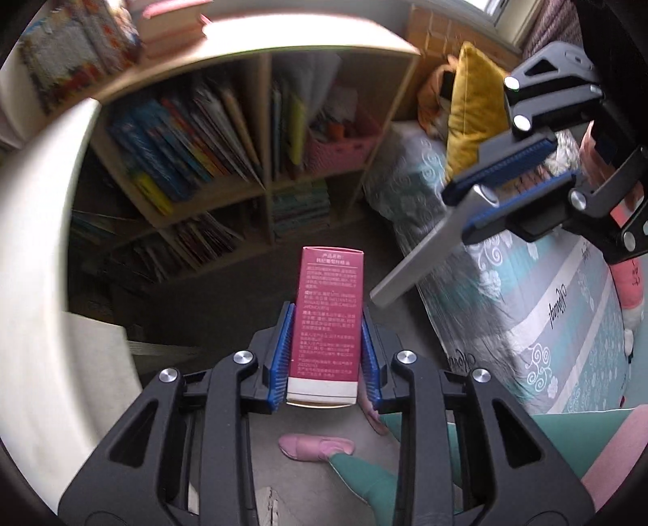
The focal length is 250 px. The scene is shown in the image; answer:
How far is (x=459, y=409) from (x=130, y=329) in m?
0.75

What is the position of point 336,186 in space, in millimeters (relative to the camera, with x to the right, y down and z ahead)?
(37, -238, 855)

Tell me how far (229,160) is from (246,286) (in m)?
0.48

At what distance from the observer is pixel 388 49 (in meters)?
0.30

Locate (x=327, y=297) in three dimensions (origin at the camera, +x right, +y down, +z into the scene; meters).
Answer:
(0.001, 0.018, 0.102)

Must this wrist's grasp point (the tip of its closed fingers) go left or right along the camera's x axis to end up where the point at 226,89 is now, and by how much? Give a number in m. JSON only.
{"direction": "left", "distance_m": 0.155}

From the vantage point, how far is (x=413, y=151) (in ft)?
2.03

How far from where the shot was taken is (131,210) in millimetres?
447

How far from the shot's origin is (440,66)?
1.668ft

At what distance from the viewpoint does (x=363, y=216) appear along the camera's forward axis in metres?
1.02

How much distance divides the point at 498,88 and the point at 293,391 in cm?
60.8

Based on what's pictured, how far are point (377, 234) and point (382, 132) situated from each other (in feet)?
1.70

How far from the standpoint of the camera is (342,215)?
93.4cm

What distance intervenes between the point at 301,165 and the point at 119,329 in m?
0.49

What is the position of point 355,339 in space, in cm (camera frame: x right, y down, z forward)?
(1.2, 3.4, 9.5)

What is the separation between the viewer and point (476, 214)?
3.37 inches

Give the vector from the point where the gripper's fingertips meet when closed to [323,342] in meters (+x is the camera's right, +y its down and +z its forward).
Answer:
(-0.001, 0.000, -0.036)

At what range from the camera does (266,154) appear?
46.2cm

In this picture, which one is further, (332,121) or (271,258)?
(271,258)

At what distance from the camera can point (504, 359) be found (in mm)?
490

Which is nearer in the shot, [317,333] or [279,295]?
[317,333]

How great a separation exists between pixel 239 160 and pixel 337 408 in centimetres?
78.6

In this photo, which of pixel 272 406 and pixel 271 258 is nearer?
pixel 272 406

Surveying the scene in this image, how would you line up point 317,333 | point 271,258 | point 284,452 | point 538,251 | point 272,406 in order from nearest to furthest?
point 272,406 < point 317,333 < point 538,251 < point 284,452 < point 271,258

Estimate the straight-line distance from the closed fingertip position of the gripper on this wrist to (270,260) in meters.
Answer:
0.78

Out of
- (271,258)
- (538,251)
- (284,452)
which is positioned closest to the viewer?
(538,251)

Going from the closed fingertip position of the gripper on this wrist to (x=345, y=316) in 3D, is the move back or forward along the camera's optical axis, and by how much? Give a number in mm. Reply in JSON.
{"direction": "back", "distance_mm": 32}
